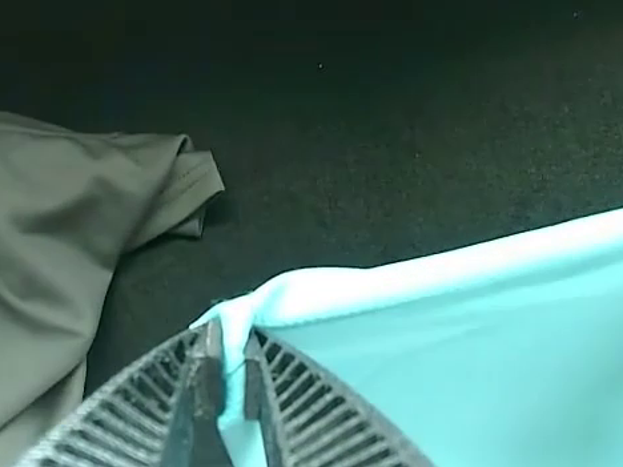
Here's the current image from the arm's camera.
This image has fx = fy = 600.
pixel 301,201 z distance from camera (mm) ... 353
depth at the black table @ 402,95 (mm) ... 370
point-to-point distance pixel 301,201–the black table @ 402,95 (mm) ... 91
